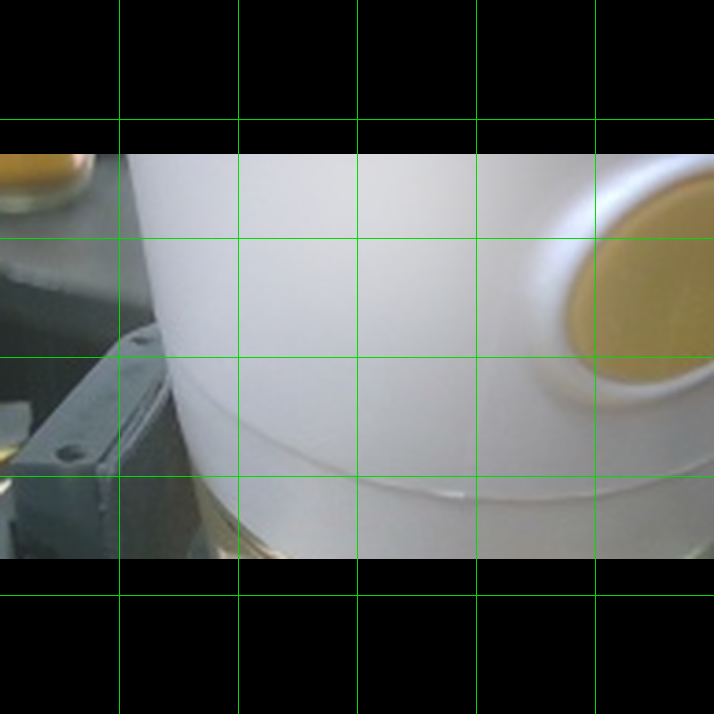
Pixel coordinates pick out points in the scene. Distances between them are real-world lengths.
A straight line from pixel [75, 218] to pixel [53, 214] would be 1.2 cm long.
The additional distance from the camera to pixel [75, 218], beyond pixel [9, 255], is 4.5 cm.
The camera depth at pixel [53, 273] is 23.8 cm.
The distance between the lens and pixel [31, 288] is 23.7 cm.
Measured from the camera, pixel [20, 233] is 27.8 cm away.
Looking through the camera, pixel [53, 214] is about 30.4 cm away.
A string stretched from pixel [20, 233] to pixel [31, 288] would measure 5.2 cm.
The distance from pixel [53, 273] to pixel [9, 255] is 2.6 cm.
